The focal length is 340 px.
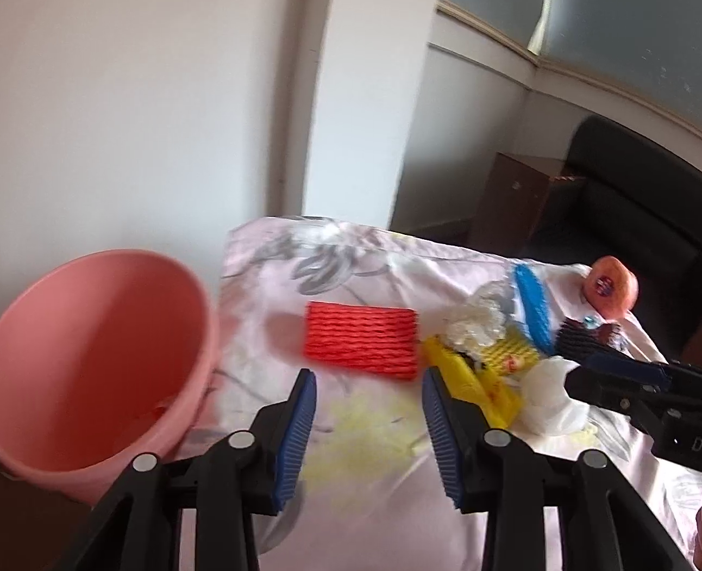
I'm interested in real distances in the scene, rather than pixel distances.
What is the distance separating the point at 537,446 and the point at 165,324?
13.38 inches

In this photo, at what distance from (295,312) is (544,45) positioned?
1.75m

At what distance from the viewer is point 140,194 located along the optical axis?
56.8 centimetres

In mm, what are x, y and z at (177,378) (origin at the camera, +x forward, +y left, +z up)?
(329, 196, -102)

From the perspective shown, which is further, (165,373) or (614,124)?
(614,124)

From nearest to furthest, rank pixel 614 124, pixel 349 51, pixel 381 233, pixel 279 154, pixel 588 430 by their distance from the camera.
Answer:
pixel 588 430 < pixel 381 233 < pixel 349 51 < pixel 279 154 < pixel 614 124

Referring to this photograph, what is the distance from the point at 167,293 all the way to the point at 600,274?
49.1cm

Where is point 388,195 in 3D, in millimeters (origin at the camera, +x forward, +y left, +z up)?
(845, -95, 234)

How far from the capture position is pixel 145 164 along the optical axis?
1.776ft

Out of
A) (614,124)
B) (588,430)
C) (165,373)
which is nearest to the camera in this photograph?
(588,430)

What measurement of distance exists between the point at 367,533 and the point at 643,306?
3.367 ft

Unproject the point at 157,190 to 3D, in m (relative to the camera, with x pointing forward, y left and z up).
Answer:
(0.589, 0.401, 0.196)

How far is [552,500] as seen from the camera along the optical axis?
0.06 m

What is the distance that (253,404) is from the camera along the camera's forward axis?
0.21m

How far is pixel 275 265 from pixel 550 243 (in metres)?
0.89

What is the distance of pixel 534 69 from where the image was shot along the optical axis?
1.19 meters

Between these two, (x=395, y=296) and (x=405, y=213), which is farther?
(x=405, y=213)

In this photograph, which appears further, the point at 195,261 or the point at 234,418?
the point at 195,261

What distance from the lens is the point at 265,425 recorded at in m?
0.09

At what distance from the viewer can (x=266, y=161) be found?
2.324 feet

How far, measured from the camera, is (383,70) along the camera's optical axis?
61.0 centimetres

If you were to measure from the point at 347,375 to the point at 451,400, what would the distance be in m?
0.16

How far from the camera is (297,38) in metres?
0.56
